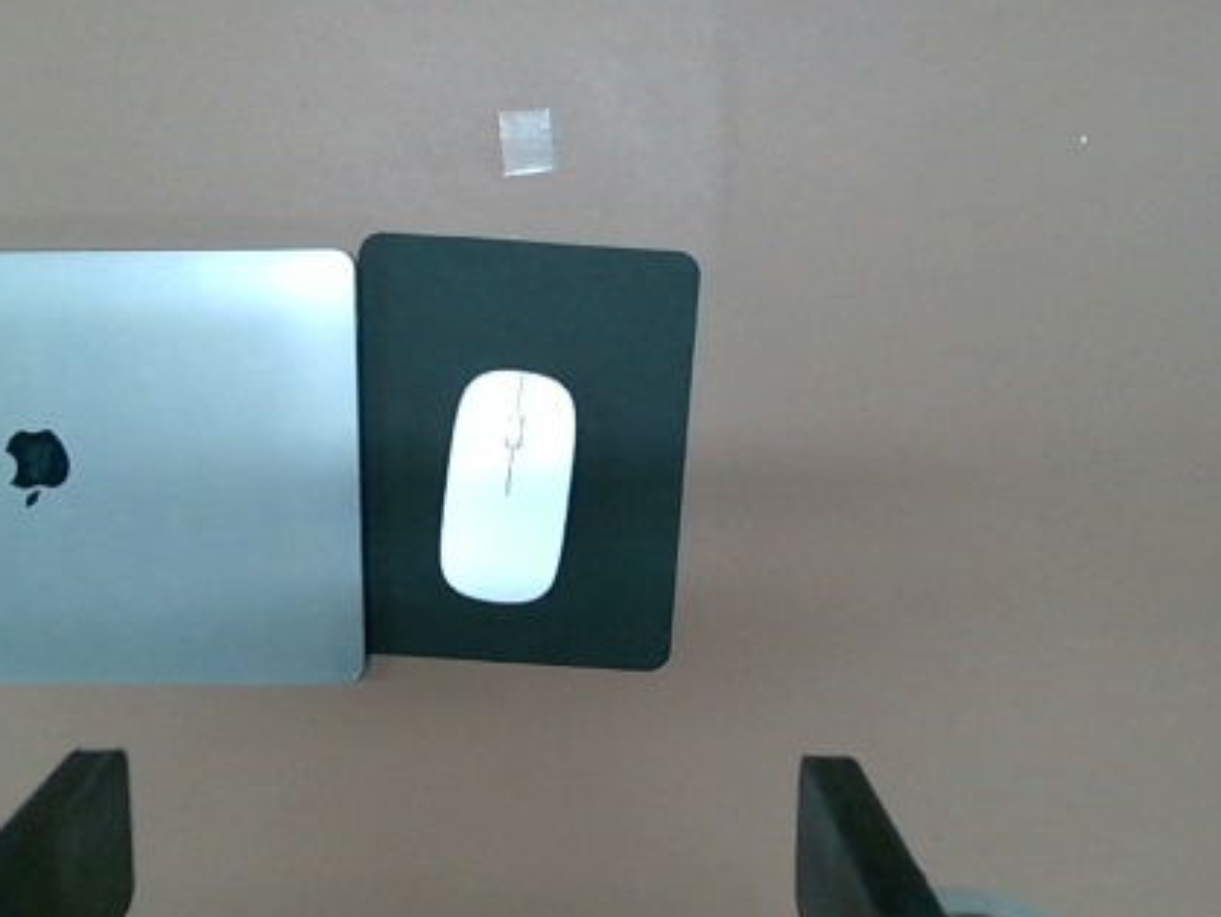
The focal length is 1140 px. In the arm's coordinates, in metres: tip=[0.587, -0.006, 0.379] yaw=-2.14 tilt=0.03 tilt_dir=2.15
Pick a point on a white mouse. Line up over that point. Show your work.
White mouse: at (512, 430)
Spot straight below the gripper: (527, 393)
Offset right in the picture ≈ -0.007 m
Offset up in the picture ≈ -0.017 m
Picture right, in the arm's axes = (cos(yaw), sin(yaw)) = (cos(-2.14), sin(-2.14)) = (-0.539, -0.842)
Picture up, in the arm's axes = (-sin(yaw), cos(yaw)) = (0.842, -0.539)
Move = offset right · picture right + offset up · picture up = -0.007 · (-0.539, -0.842) + (-0.017) · (0.842, -0.539) = (-0.011, 0.015) m
Goal = tip + move = (0.587, -0.006) + (-0.011, 0.015) = (0.576, 0.009) m
Length of the move = √((-0.011)² + 0.015²) = 0.019 m
Lined up already (within 0.02 m)? 0.019 < 0.02, so yes
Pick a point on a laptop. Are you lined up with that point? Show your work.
Laptop: at (18, 465)
Spot straight below the gripper: (527, 393)
Offset right in the picture ≈ -0.241 m
Offset up in the picture ≈ -0.030 m
Picture right, in the arm's axes = (cos(yaw), sin(yaw)) = (cos(-2.14), sin(-2.14)) = (-0.539, -0.842)
Picture up, in the arm's axes = (-sin(yaw), cos(yaw)) = (0.842, -0.539)
Move = offset right · picture right + offset up · picture up = -0.241 · (-0.539, -0.842) + (-0.030) · (0.842, -0.539) = (0.105, 0.219) m
Goal = tip + move = (0.587, -0.006) + (0.105, 0.219) = (0.692, 0.213) m
Length of the move = √(0.105² + 0.219²) = 0.243 m
Lined up (within 0.02 m)? 0.243 ≥ 0.02, so no
